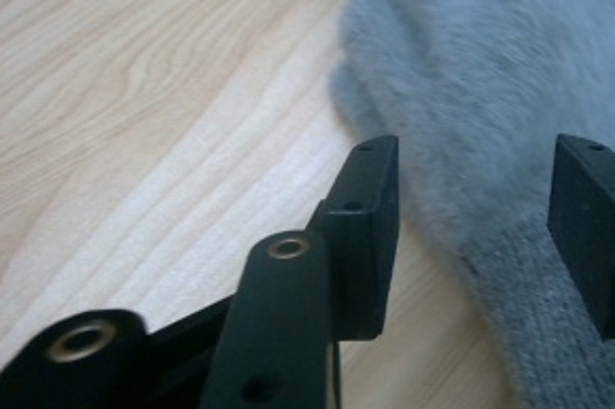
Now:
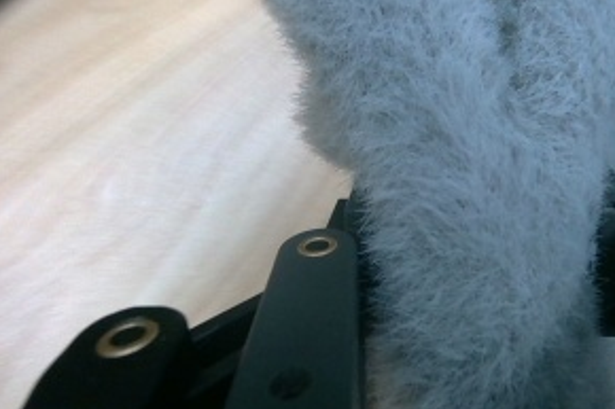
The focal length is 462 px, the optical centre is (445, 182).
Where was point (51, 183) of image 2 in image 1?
[88, 61]
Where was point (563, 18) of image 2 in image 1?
out of view
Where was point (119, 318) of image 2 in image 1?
on the gripper
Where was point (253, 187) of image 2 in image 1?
[280, 69]
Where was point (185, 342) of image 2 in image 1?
on the gripper
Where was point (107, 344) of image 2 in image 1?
on the gripper
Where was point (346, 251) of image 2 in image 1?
on the gripper
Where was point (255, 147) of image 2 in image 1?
[285, 31]
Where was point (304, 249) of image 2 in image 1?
on the gripper
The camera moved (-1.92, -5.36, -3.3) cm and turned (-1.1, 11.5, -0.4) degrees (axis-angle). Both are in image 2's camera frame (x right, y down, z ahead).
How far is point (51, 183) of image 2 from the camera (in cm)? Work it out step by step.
Match in image 1: (88, 61)
Lens distortion: small
Without the rotation = (88, 61) rotated by (1.1, -11.5, 0.4) degrees = (-92, 21)
Shift in y = 21 - 183 = -162 px
Pixels from centre = 21 - 182 = -161 px
Depth = (focal length * move down - pixels from centre * move ahead) / shift = (462 * (-5.36) - (-161) * (-3.3)) / (-162) = (-2476.32 - 531.3) / (-162) = -3007.62 / (-162) = 18.6 cm
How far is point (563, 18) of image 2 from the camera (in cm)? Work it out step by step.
Match in image 1: out of view, so can't triangulate
Depth by eye ≈ 7.7 cm
